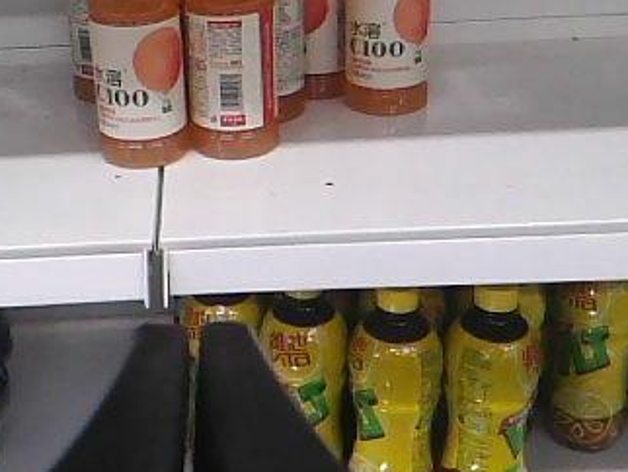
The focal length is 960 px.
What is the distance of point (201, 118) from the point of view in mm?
664

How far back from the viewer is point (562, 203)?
2.023ft

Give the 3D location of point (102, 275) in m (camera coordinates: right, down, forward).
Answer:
(-0.126, 0.025, 0.571)

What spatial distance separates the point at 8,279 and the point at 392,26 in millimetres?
332

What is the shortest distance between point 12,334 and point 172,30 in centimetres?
48.1

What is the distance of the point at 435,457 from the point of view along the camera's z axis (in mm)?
780

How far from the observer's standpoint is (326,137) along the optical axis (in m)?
0.705

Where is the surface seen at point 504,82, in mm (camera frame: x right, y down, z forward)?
(152, -124, 795)

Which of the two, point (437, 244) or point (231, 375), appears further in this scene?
point (437, 244)

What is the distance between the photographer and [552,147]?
0.690 meters

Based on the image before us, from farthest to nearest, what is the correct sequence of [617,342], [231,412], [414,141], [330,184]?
[617,342], [414,141], [330,184], [231,412]

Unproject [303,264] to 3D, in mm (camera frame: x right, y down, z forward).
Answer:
(-7, 17, 583)

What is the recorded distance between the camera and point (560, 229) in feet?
1.944

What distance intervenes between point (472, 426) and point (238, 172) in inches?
10.10

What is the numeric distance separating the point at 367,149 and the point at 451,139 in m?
0.061

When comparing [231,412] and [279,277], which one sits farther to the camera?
[279,277]

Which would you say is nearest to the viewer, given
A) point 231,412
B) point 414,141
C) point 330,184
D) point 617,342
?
point 231,412

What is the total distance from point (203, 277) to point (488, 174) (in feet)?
0.674

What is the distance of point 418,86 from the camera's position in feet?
2.431

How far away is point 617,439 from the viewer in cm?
87.0

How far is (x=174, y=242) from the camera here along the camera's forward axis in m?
0.578

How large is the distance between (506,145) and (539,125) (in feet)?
0.146

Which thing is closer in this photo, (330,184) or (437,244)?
(437,244)
